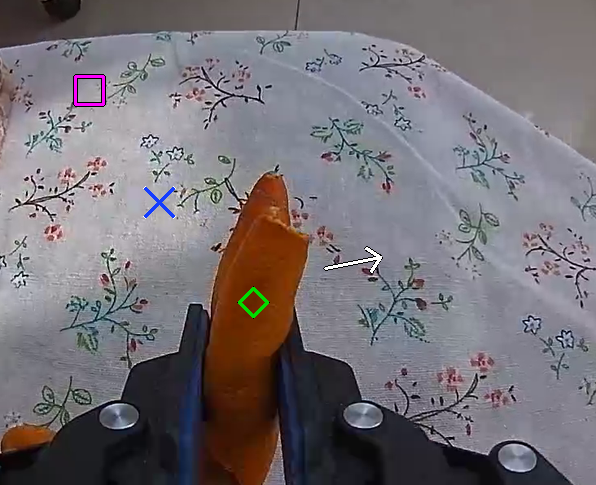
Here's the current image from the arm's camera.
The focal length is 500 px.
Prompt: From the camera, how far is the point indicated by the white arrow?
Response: That's 224 millimeters.

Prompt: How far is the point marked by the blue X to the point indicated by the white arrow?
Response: It comes to 108 millimeters.

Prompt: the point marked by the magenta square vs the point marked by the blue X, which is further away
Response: The point marked by the magenta square, it's more distant.

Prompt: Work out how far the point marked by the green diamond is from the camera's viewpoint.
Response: It's 96 millimeters away.

